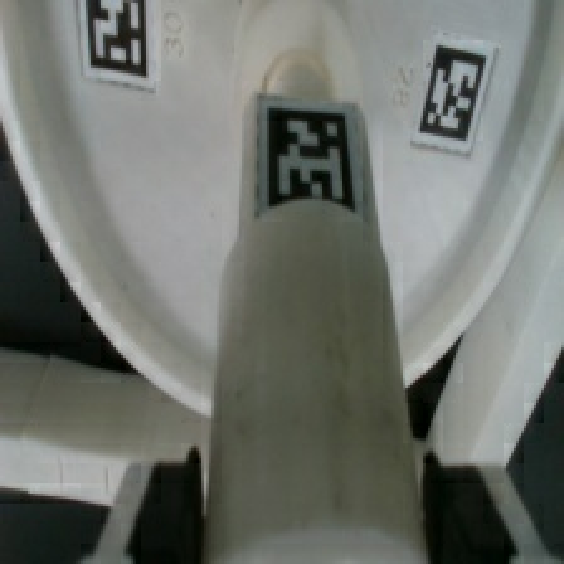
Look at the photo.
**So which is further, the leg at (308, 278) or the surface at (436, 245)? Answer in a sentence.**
In this photo, of the leg at (308, 278) and the surface at (436, 245), the more distant one is the surface at (436, 245).

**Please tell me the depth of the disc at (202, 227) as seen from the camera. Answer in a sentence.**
The distance from the camera to the disc at (202, 227) is 0.171 metres.

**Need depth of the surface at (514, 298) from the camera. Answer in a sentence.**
The estimated depth of the surface at (514, 298) from the camera is 0.170 metres.

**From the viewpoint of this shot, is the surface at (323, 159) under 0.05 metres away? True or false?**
False.

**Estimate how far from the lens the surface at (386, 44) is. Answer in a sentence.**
Seen from the camera, the surface at (386, 44) lies at a depth of 0.148 metres.

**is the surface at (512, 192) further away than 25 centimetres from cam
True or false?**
False.

